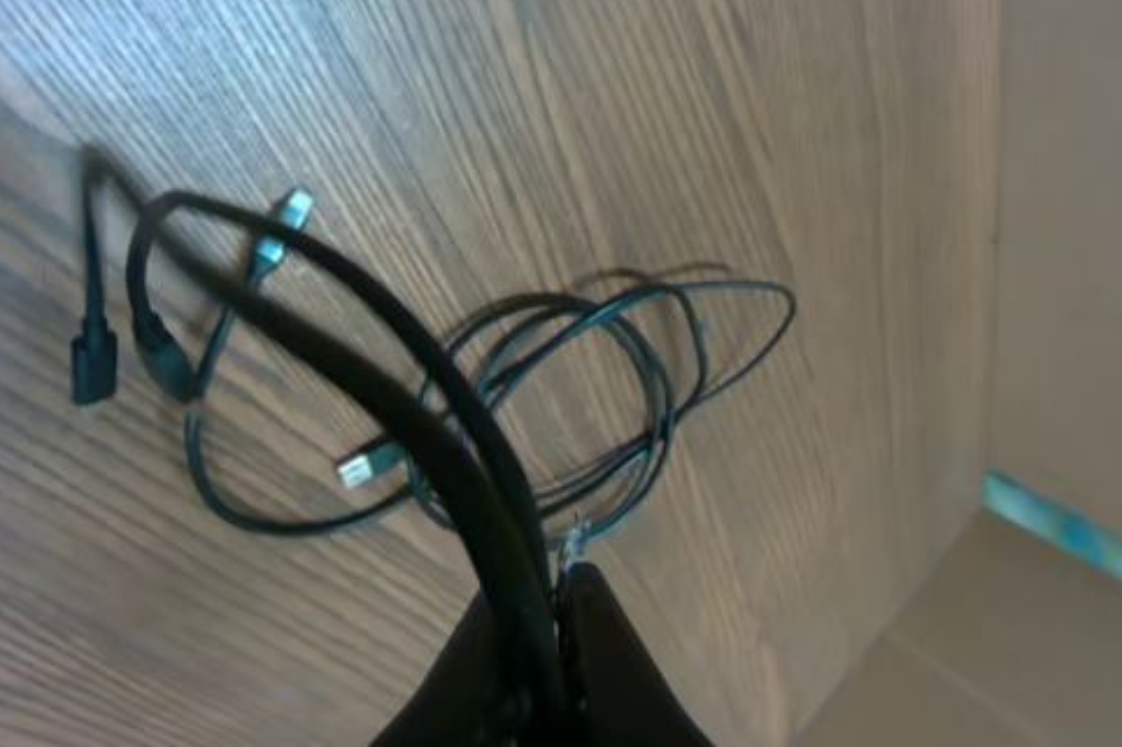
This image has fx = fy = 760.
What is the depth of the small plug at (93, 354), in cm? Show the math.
True size ≈ 2.9 cm
Endpoints: (93, 319), (93, 401)
Apparent size = 401 - 319 = 82 px
Depth = focal length · true size / apparent size = 760 · 2.9 / 82 = 26.9 cm
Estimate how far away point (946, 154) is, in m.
0.562
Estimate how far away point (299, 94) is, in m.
0.262
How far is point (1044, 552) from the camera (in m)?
0.885
